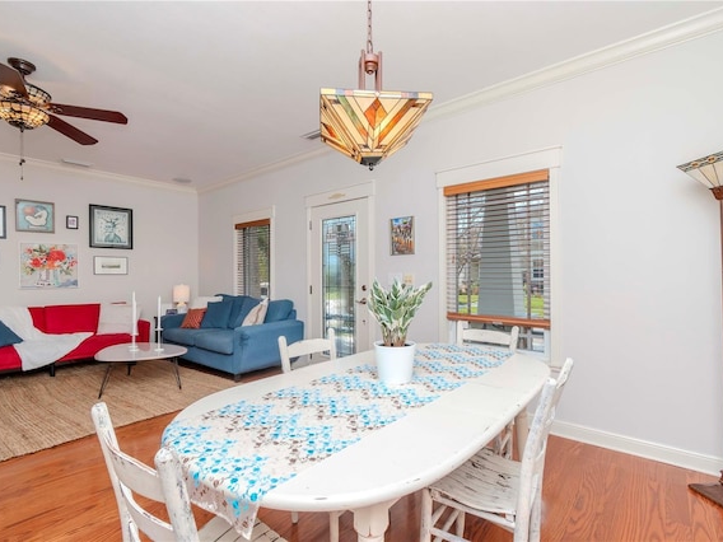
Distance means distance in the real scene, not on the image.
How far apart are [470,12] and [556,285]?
184 centimetres

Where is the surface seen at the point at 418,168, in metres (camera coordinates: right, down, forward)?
(0.52, -0.95, 3.51)

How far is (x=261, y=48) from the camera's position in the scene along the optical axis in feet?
8.08

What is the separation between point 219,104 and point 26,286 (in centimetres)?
368

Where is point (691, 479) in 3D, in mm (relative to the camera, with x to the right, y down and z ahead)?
(1857, 1171, 2142)

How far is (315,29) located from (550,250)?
7.06 ft

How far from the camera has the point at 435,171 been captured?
337 centimetres

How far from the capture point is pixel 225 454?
95 cm

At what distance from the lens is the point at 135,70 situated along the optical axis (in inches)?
106

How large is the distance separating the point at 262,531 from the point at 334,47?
8.50 ft

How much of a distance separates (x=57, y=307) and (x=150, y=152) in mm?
2294

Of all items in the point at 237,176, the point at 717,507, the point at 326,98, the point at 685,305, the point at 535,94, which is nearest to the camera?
the point at 326,98

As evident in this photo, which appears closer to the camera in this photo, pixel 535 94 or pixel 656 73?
pixel 656 73

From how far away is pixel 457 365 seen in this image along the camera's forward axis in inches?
71.9

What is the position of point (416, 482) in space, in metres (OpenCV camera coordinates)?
(0.12, 0.47, 0.85)

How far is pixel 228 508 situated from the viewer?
833 millimetres

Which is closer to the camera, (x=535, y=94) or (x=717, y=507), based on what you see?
(x=717, y=507)

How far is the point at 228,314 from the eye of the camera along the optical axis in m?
4.95

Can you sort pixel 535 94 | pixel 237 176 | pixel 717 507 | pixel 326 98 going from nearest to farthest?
pixel 326 98
pixel 717 507
pixel 535 94
pixel 237 176

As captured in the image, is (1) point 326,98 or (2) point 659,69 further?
(2) point 659,69

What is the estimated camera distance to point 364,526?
0.90 meters

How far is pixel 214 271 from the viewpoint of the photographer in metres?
6.00

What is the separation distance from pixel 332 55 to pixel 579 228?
2.06 meters
